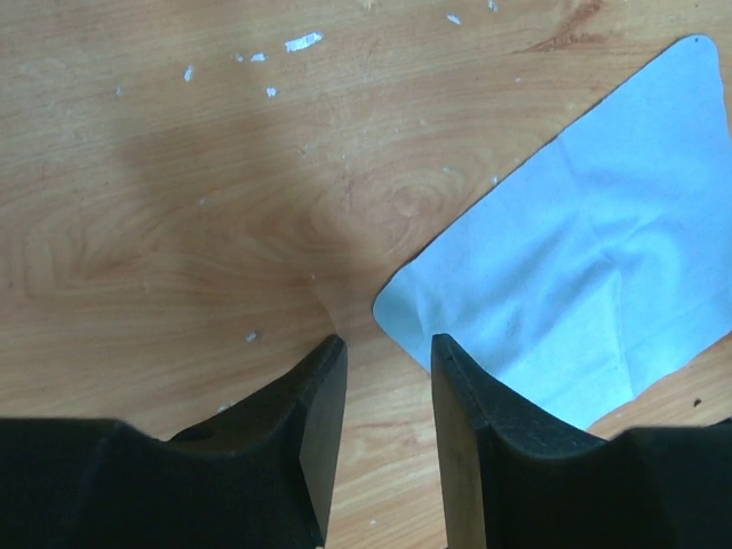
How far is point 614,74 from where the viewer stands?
142 millimetres

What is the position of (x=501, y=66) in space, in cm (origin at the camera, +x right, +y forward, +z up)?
(3.6, 13.0, 5.5)

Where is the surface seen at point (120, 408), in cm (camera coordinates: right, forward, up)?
(-6.8, 14.0, -3.7)

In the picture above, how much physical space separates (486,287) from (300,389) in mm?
83

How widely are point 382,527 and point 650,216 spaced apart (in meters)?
0.157

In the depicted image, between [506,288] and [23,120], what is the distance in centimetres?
13.5

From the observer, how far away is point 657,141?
15.6 cm

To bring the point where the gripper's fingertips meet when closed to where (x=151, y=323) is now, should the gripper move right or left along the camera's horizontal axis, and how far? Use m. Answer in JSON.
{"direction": "left", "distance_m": 0.062}

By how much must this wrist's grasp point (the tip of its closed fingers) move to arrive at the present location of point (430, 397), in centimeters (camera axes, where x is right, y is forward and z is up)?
(1.7, 2.6, -2.4)

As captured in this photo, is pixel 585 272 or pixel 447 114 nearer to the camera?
pixel 447 114

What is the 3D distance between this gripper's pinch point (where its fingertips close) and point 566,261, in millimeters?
69

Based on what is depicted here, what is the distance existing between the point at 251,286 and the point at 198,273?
0.014 m

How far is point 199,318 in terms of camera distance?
0.135 metres

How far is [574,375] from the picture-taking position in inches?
7.59

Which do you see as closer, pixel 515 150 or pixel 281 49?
pixel 281 49

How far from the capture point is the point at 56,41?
3.96 inches

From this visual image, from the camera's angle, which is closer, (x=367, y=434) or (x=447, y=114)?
(x=447, y=114)

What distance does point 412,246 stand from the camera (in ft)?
0.478

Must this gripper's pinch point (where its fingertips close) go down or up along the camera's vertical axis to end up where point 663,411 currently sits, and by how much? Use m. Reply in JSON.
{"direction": "down", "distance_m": 0.045}

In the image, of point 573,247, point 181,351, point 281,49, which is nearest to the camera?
point 281,49

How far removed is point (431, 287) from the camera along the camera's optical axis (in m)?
0.153

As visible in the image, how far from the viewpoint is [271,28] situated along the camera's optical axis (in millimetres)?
110

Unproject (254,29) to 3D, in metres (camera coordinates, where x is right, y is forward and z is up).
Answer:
(-0.024, 0.110, 0.054)

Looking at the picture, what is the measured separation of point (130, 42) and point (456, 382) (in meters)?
0.097

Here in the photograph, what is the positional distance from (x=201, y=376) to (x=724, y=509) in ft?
0.439

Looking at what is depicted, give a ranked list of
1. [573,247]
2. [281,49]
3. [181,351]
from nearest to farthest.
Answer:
[281,49] → [181,351] → [573,247]

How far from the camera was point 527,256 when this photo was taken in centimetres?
15.9
